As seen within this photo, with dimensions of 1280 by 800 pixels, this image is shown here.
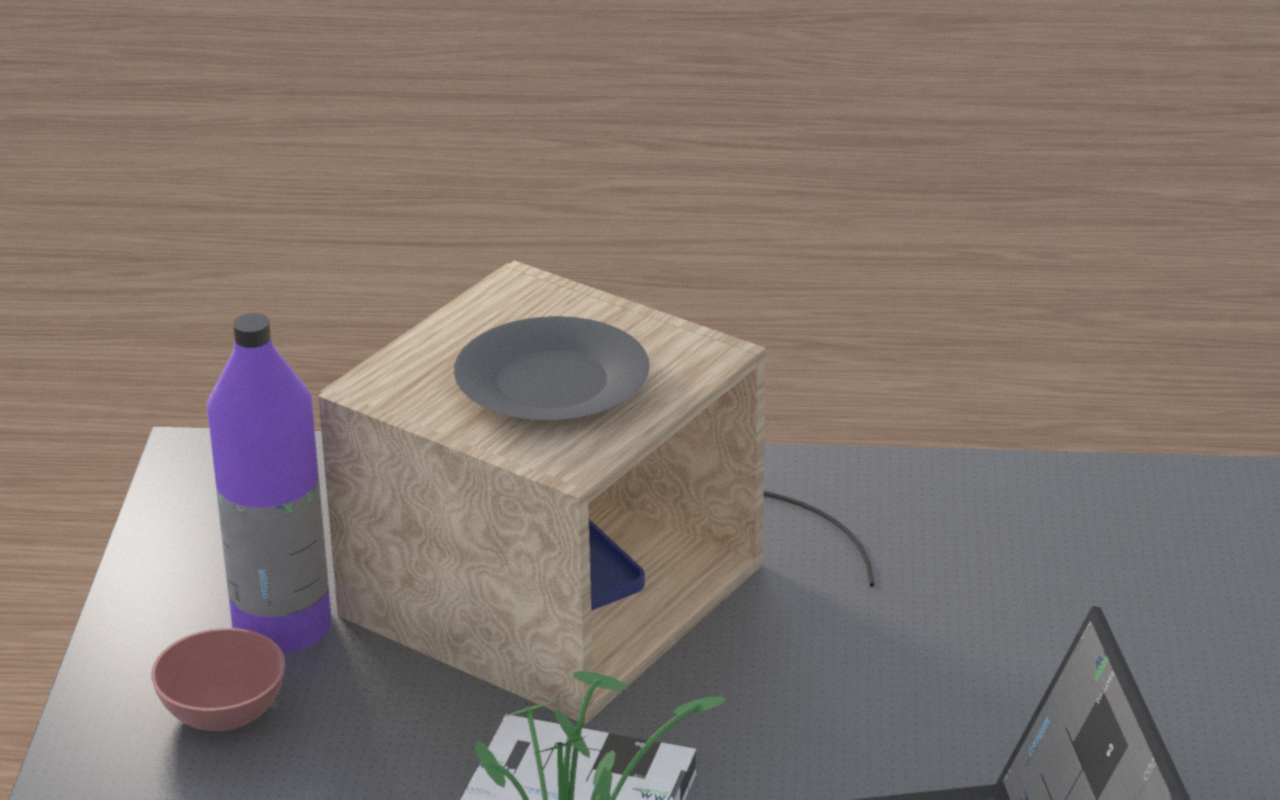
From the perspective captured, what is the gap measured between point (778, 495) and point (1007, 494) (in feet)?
0.707

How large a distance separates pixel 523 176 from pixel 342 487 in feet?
8.788

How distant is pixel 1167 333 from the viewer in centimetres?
458.6

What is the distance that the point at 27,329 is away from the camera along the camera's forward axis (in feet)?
15.235

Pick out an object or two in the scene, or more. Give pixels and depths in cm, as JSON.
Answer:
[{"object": "bowl", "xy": [219, 677], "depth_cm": 243.1}]

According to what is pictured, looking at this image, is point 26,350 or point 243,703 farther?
point 26,350

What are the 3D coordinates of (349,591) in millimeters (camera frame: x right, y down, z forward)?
(-255, 168, 2492)

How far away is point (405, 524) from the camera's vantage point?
240.3 centimetres

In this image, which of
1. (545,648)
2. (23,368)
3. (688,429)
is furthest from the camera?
(23,368)

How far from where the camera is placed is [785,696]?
2.414 meters

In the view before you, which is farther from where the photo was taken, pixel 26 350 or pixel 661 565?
pixel 26 350

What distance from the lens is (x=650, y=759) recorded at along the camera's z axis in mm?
2304

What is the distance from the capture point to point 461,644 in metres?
2.434

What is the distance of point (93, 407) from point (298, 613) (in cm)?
207.0

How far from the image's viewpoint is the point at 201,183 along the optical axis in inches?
199.22

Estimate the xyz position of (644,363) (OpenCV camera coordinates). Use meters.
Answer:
(0.004, -0.031, 2.400)

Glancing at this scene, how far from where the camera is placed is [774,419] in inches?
172.73

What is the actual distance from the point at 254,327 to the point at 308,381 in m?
2.173
